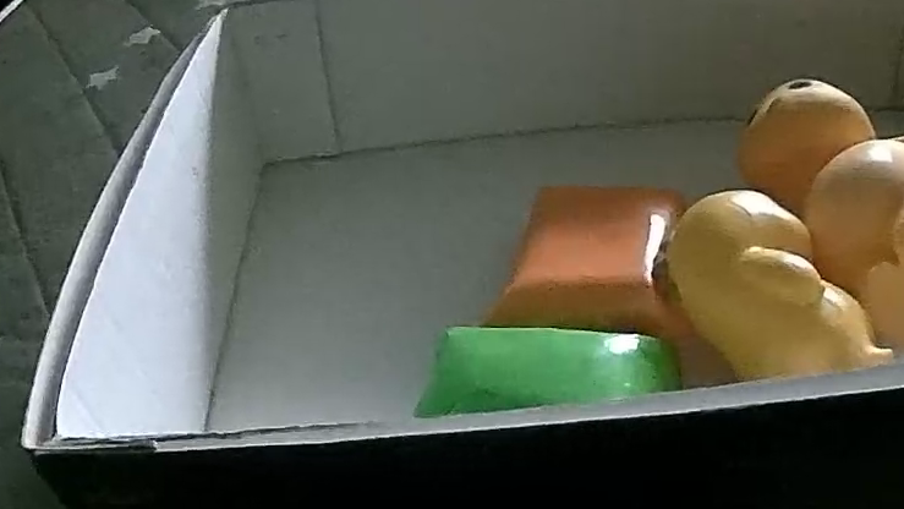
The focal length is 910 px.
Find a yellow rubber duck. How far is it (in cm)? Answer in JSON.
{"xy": [766, 289], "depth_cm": 20.1}
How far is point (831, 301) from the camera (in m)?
0.19
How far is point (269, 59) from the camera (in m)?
0.29
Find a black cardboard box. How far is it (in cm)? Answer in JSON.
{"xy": [644, 479], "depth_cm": 15.7}
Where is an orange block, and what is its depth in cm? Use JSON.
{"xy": [595, 252], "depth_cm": 23.8}
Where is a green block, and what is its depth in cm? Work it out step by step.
Location: (546, 371)
Endpoints: (430, 374), (672, 353)
Size in the image = √((672 - 430)² + (374 - 353)²) = 243 px
Real size ≈ 5.6 cm
Depth = focal length · real size / size in the image = 910 · 5.6 / 243 = 21.0 cm
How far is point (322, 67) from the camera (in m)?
0.29
